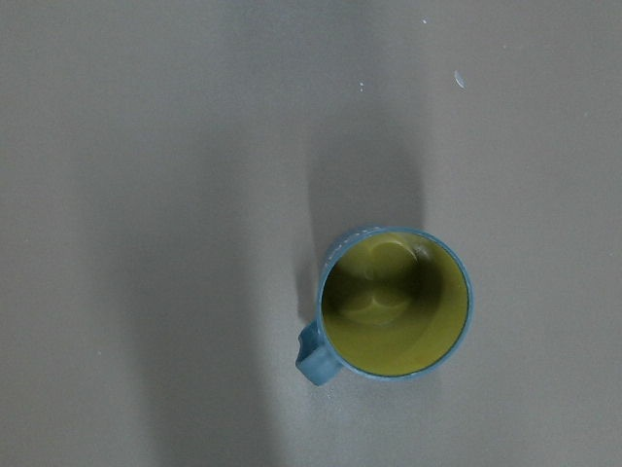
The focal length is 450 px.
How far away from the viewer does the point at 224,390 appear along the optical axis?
1.115 feet

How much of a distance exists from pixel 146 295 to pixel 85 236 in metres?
0.06

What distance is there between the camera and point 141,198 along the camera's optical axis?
1.082 feet

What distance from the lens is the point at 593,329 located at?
0.34 metres

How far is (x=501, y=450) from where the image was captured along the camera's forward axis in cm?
34.7

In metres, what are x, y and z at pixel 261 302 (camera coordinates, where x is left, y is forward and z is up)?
(0.038, 0.337, -0.052)

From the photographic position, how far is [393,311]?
33.8 centimetres

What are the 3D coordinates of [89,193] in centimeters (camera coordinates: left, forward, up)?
(16.3, 32.9, 2.8)

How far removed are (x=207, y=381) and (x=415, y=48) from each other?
29.1cm

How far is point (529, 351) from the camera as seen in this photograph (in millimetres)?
343

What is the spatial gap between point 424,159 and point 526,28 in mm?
120

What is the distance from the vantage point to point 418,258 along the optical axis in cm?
33.2

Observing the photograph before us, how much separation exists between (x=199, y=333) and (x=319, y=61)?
0.717ft

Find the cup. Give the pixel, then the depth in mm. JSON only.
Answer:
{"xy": [394, 305], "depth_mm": 338}

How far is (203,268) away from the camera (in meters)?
0.33
